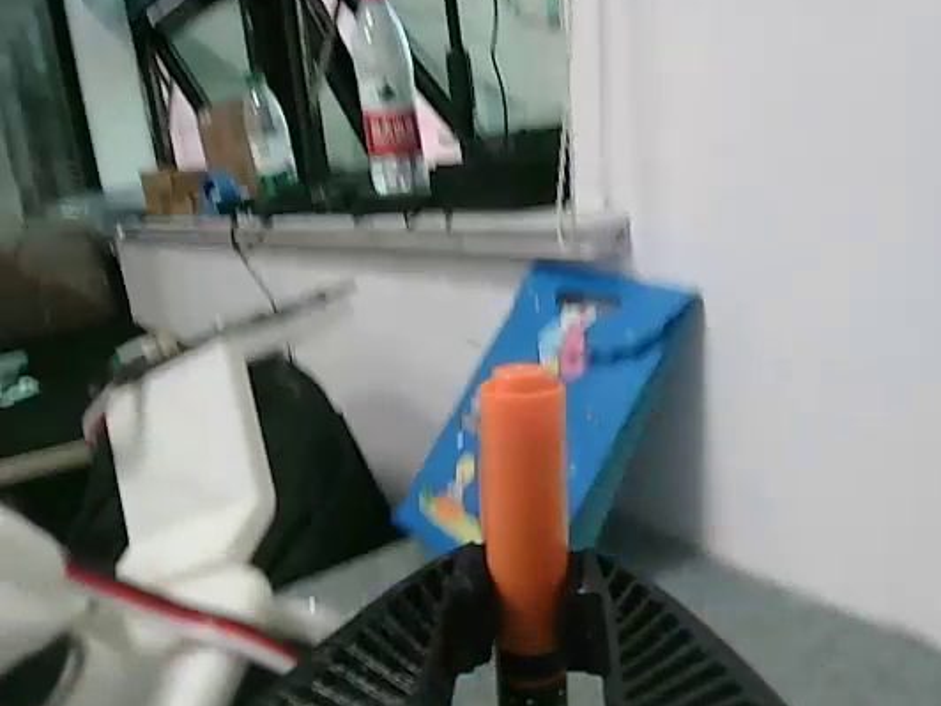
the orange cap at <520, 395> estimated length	1.7 inches
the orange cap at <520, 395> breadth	0.5 inches
